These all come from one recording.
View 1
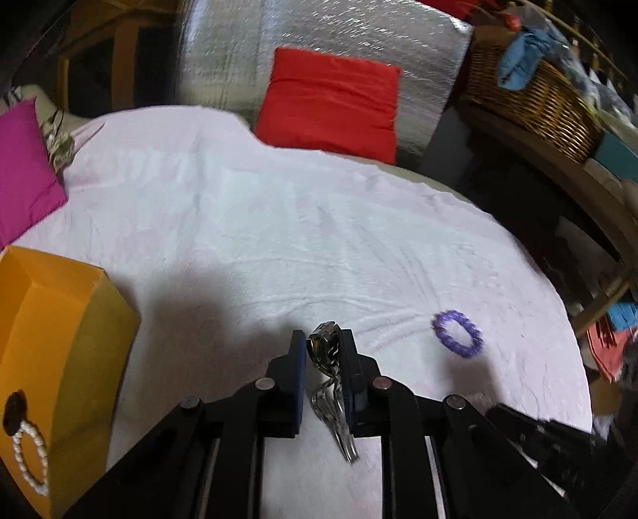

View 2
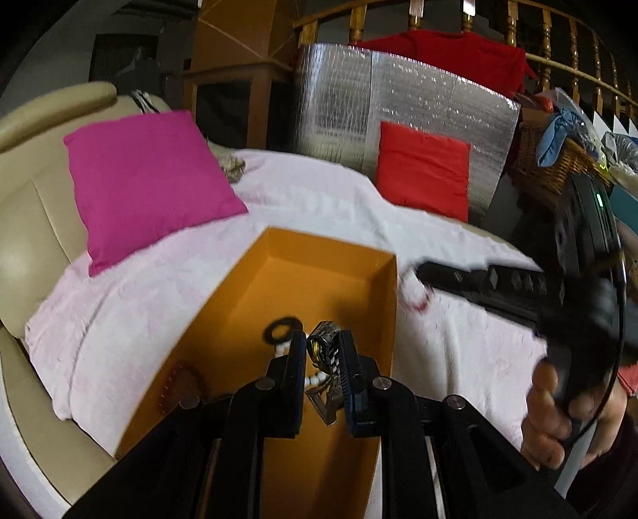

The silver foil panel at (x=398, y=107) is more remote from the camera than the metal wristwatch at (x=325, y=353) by 70 cm.
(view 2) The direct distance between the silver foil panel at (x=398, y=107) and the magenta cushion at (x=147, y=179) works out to 97 cm.
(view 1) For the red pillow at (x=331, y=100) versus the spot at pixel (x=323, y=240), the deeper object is the red pillow at (x=331, y=100).
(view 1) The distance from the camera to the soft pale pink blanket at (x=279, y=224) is 27 cm.
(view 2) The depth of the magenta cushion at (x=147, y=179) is 38 cm.
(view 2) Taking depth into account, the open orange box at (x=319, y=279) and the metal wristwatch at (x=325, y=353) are 25 cm apart.
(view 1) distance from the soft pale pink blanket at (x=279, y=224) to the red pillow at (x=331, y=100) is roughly 52 cm
